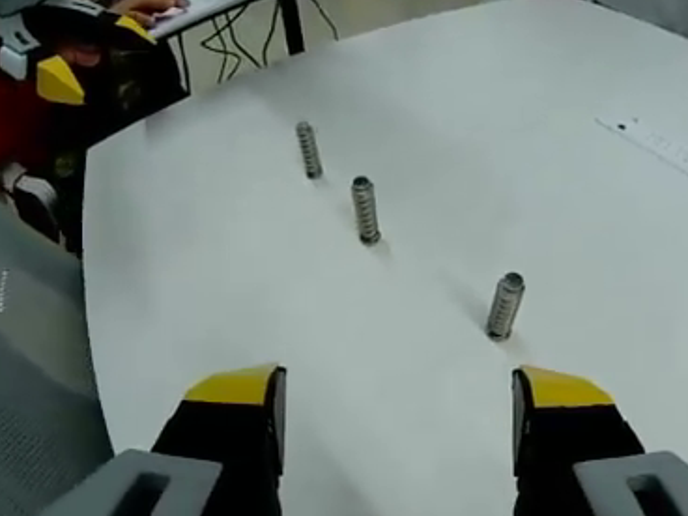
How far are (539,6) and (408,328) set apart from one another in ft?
2.896

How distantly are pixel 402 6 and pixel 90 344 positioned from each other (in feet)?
12.700

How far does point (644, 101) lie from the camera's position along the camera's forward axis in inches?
15.52

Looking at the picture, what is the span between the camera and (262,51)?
2798 millimetres

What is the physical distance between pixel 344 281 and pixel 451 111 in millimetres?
260

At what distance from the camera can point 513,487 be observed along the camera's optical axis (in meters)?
0.178

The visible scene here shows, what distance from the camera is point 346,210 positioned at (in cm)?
34.0

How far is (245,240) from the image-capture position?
334 mm

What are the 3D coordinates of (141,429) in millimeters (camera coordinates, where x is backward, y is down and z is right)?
(-231, 122, -142)

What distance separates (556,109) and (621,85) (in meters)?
0.160

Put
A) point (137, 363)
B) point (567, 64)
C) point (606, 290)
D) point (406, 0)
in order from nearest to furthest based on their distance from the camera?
point (606, 290) < point (137, 363) < point (567, 64) < point (406, 0)

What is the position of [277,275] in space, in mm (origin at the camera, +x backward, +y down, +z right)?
(-303, 14, -51)

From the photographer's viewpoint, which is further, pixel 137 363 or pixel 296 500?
pixel 137 363

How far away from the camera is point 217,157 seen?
429mm

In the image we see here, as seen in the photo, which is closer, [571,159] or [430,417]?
[430,417]

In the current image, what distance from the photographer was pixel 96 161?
19.09 inches

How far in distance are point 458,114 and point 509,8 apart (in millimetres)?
545

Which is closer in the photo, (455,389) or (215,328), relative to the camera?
(455,389)

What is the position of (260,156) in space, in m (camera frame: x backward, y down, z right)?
(-0.416, -0.108, -0.092)

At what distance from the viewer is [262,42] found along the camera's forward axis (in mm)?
2938

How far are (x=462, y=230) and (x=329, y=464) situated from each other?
0.201 m

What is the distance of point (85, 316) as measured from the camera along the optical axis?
0.325m

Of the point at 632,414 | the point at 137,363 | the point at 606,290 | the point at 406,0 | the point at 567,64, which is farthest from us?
the point at 406,0
